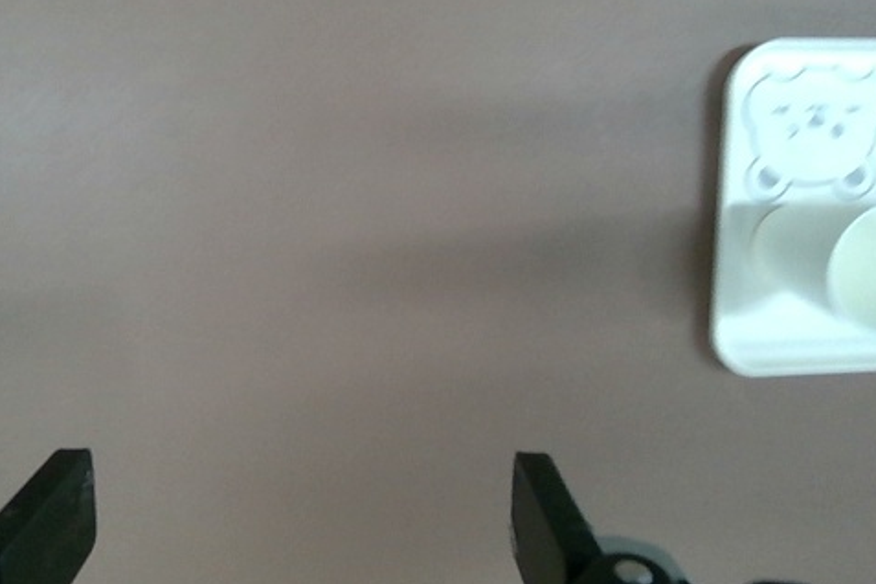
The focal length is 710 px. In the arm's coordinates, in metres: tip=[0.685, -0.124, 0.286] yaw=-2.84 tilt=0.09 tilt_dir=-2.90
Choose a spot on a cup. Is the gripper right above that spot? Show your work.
Cup: at (853, 259)
Where the gripper would land: (291, 276)
Error right in the image ≈ 0.320 m
Error up in the image ≈ 0.012 m
Image right, in the arm's axes = (cos(yaw), sin(yaw)) = (cos(-2.84), sin(-2.84)) = (-0.955, -0.297)
Image up, in the arm's axes = (-sin(yaw), cos(yaw)) = (0.297, -0.955)
Move = error right × image right + error up × image up = 0.320 × (-0.955, -0.297) + 0.012 × (0.297, -0.955) = (-0.302, -0.106) m
New position = tip + move = (0.685, -0.124) + (-0.302, -0.106) = (0.383, -0.230) m
Length of the move = √((-0.302)² + (-0.106)²) = 0.320 m
Lined up (within 0.02 m)? 0.320 ≥ 0.02, so no
